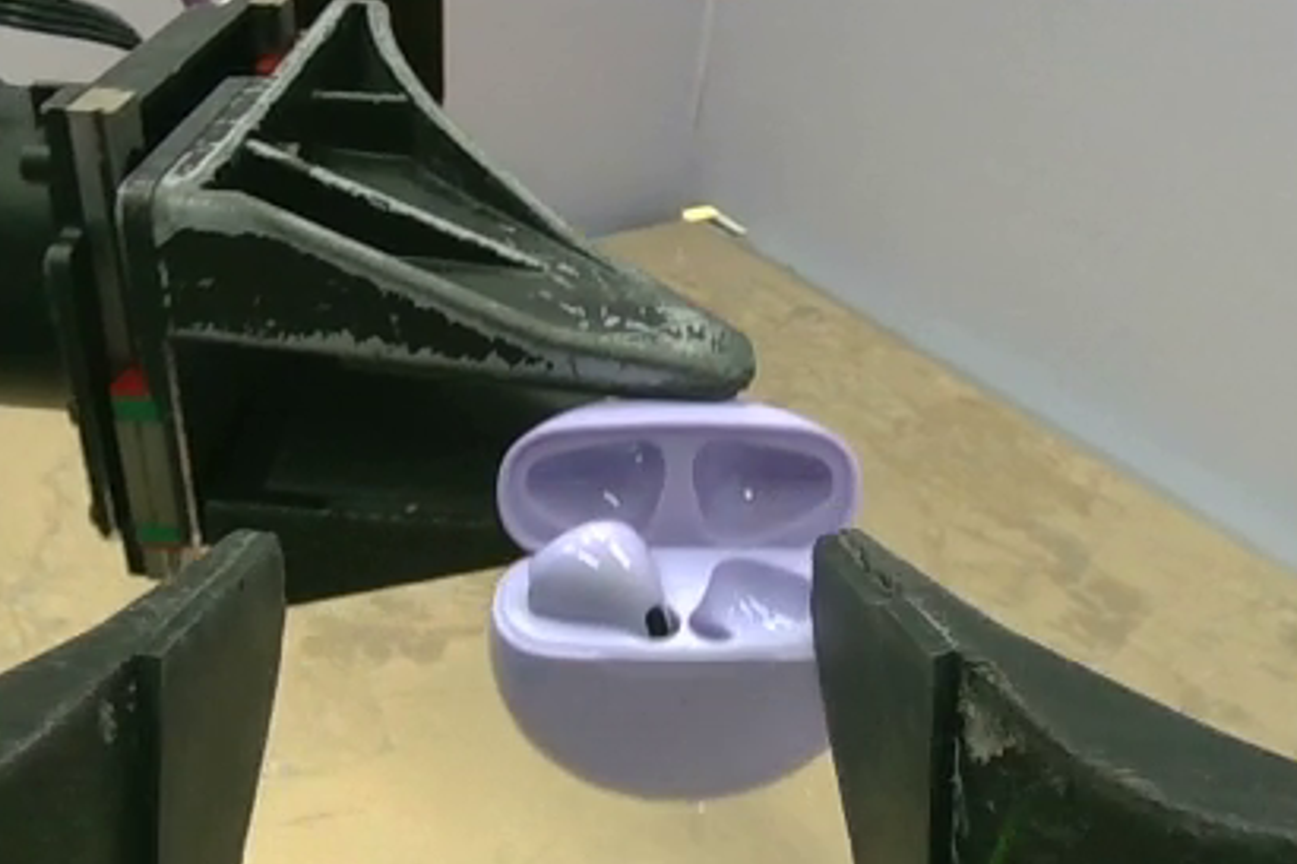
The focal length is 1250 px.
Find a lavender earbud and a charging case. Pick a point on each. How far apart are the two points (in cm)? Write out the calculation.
Lavender earbud: pixel (593, 574), depth: about 15.4 cm
Charging case: pixel (707, 710), depth: about 15.5 cm
Gap across the image: about 2.2 cm
Depth gap = 15.5 - 15.4 = 0.1 cm
Distance = sqrt(gap across the image^2 + depth gap^2) = sqrt(2.2^2 + 0.1^2) = 2.2 cm
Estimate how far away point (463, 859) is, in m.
0.420
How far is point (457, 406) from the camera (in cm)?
20.0
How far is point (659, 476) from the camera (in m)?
0.165
